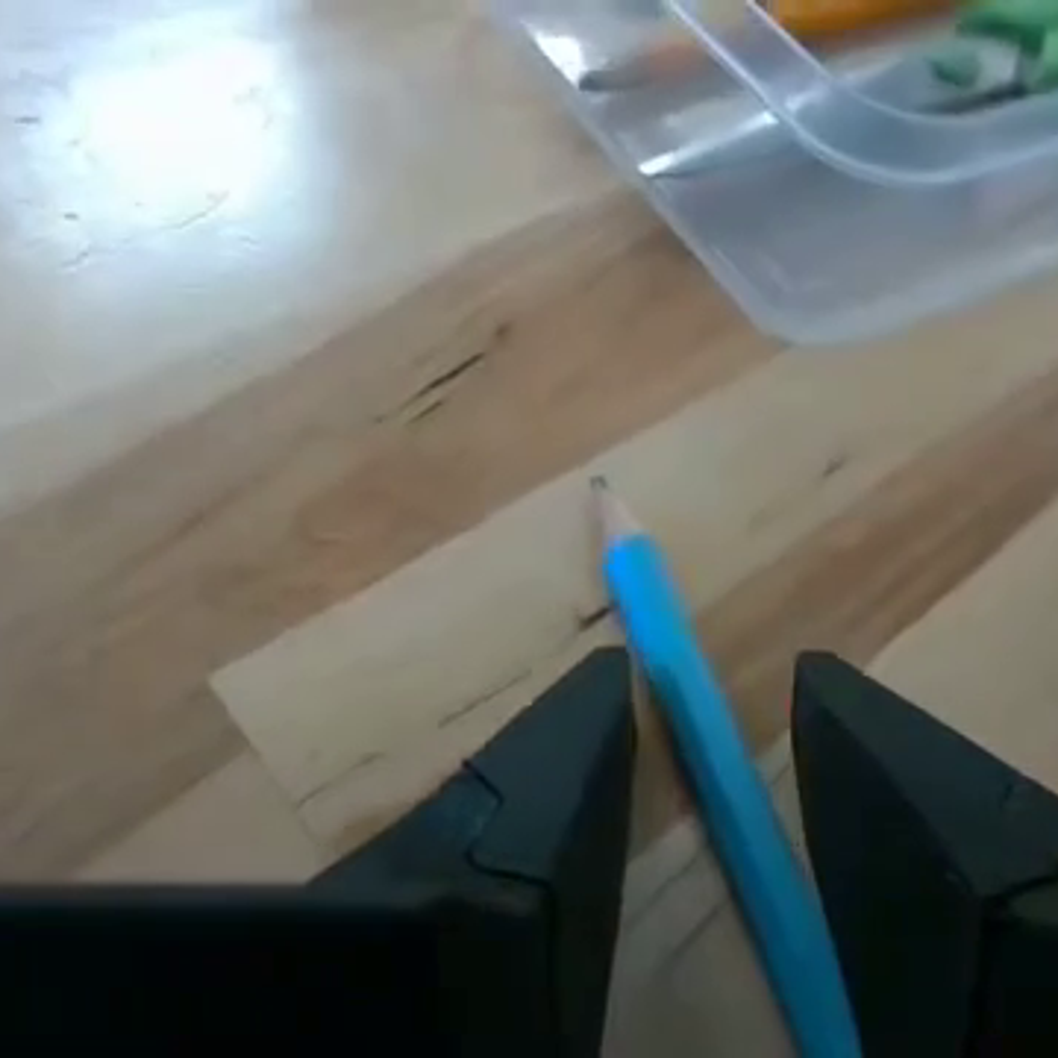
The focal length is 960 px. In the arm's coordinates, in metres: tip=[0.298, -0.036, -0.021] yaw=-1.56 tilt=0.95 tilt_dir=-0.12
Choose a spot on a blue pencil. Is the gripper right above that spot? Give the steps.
Blue pencil: at (774, 891)
Spot straight below the gripper: (720, 702)
Error right in the image ≈ 0.002 m
Error up in the image ≈ -0.023 m
Image right, in the arm's axes = (cos(yaw), sin(yaw)) = (cos(-1.56), sin(-1.56)) = (0.011, -1.000)
Image up, in the arm's axes = (-sin(yaw), cos(yaw)) = (1.000, 0.011)
Move = error right * image right + error up * image up = 0.002 * (0.011, -1.000) + (-0.023) * (1.000, 0.011) = (-0.023, -0.002) m
Target = tip + move = (0.298, -0.036) + (-0.023, -0.002) = (0.275, -0.038) m
Length of the move = sqrt((-0.023)^2 + (-0.002)^2) = 0.023 m
Lined up (within 0.02 m)? 0.023 >= 0.02, so no
